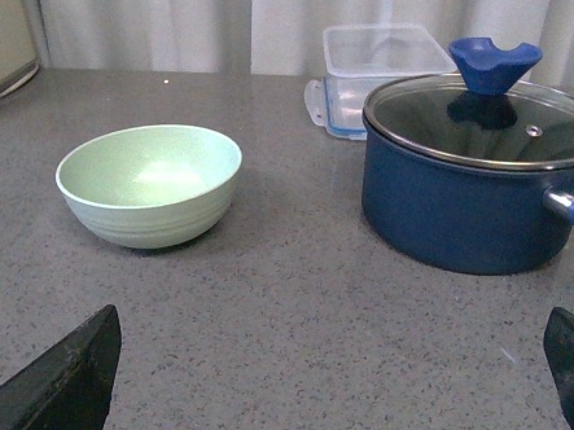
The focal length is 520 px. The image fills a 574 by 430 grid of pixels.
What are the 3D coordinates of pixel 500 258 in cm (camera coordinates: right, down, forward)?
(14.2, 2.9, 34.5)

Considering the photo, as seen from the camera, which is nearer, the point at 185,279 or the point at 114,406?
the point at 114,406

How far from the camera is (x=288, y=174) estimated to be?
483mm

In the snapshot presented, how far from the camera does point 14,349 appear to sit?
29.8 cm

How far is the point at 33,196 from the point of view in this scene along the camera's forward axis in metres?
0.446

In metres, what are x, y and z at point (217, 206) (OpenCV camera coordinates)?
(-0.049, -0.006, 0.361)

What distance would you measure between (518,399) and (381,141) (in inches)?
6.93

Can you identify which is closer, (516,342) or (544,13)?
(516,342)

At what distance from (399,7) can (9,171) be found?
0.512m

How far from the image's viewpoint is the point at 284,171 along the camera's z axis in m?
0.485

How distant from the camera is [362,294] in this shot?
1.114 feet

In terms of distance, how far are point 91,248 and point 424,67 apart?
0.488m

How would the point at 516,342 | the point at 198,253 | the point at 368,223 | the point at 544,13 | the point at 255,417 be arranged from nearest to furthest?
the point at 255,417, the point at 516,342, the point at 198,253, the point at 368,223, the point at 544,13

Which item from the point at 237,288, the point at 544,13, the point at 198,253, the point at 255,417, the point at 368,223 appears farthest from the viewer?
the point at 544,13

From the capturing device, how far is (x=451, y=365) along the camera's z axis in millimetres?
289

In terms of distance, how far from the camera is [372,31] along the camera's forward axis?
70.5 centimetres

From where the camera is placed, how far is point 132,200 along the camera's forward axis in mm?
424

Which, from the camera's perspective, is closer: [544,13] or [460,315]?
[460,315]

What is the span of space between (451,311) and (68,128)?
456 millimetres

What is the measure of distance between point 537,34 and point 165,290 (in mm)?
609

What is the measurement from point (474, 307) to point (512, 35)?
49.3cm

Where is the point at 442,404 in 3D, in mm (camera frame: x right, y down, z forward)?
(80, 98, 267)

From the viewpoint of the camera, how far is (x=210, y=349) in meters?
0.299
